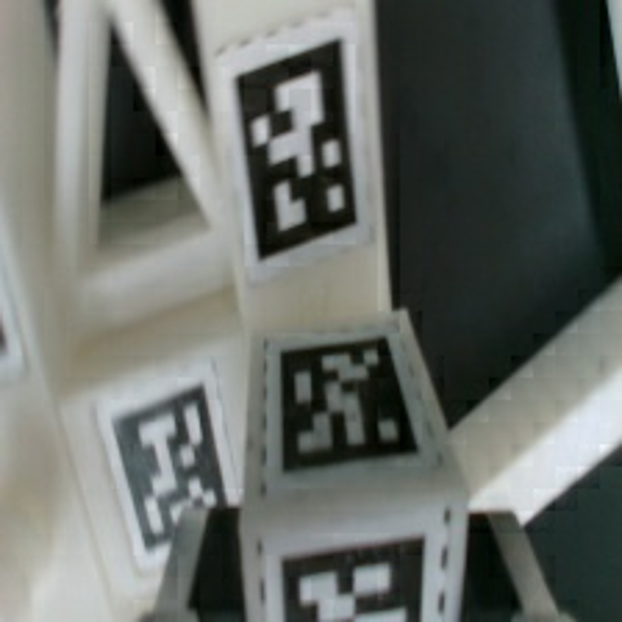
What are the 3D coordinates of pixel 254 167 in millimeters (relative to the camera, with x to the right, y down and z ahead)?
(-18, -23, 130)

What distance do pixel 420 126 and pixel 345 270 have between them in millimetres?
67

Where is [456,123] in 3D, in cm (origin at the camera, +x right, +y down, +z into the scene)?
(5.9, -4.3, 18.3)

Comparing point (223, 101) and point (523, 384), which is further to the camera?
point (523, 384)

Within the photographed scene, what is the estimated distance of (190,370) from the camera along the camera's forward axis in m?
0.137

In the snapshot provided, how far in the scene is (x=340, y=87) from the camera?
12.6cm

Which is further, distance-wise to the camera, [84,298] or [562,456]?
[562,456]

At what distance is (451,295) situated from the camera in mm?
200

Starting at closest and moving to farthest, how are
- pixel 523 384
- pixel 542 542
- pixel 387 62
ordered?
pixel 387 62 < pixel 523 384 < pixel 542 542

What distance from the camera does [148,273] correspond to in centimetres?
14.6

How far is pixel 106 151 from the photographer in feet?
0.571

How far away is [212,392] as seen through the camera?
139 mm

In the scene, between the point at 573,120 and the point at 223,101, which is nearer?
the point at 223,101

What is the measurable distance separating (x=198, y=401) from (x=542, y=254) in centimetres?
15.5

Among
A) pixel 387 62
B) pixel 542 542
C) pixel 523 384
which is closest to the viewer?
pixel 387 62

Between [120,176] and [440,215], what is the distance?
0.133 meters

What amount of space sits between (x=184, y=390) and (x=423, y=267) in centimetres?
11.0

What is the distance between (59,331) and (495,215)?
0.171m

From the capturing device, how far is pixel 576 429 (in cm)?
18.5

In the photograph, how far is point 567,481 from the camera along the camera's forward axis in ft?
0.623

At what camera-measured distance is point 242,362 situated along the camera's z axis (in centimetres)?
13.8

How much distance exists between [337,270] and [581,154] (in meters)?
0.124

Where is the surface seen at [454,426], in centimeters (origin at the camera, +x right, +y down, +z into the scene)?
(6.8, 3.3, 21.7)
